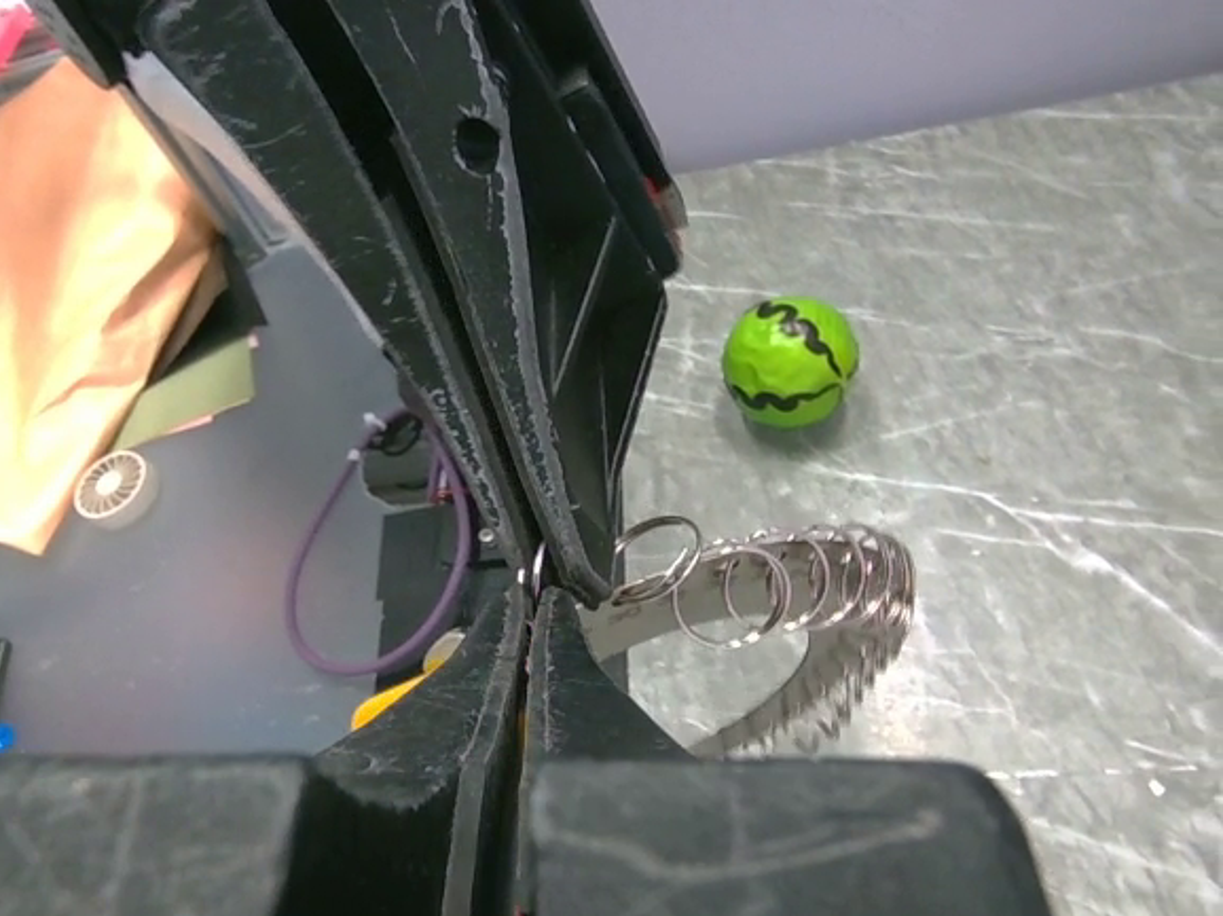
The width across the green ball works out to 0.080 m.
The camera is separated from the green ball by 0.487 m.
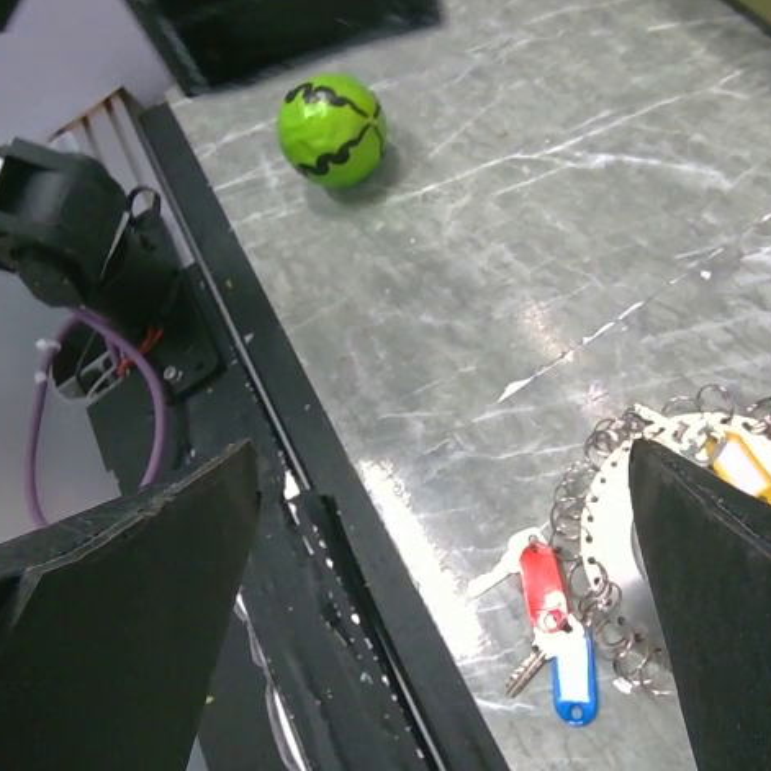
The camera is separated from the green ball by 0.458 m.
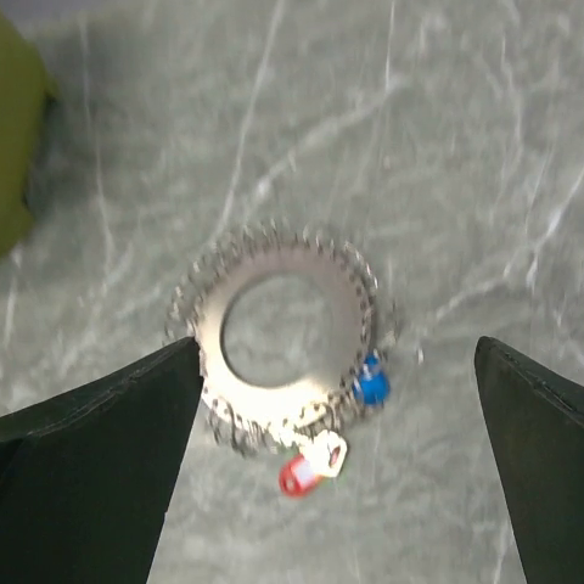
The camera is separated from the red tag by 0.306 m.
